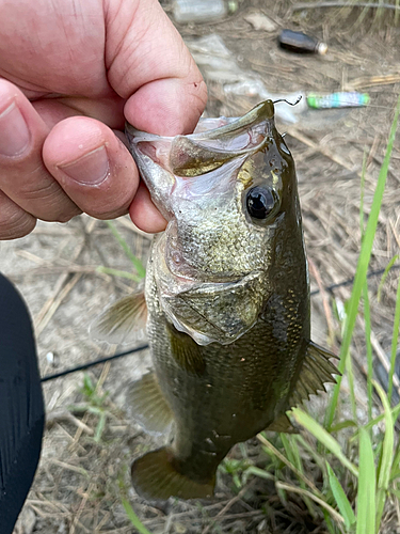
(1) Where along the depth axis is the fish, counting from the camera in millimetres? No need to be exact.
Solution: 290 millimetres
